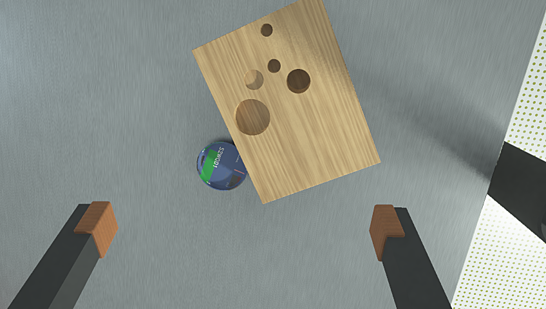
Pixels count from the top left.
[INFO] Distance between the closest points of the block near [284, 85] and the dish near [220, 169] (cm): 0.5
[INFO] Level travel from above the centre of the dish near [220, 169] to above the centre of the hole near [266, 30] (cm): 17.9
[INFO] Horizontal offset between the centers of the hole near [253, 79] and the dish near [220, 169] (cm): 12.5
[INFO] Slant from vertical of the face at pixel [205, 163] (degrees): 90
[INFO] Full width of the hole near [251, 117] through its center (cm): 4.3
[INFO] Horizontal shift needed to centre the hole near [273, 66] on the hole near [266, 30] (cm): 3.8
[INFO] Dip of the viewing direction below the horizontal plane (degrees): 72
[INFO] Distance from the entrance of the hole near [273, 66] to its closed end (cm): 1.7
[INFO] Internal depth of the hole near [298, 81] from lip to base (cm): 3.6
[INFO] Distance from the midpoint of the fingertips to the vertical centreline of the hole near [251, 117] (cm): 4.4
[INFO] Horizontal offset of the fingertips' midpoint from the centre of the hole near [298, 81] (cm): 2.4
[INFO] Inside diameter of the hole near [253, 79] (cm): 2.2
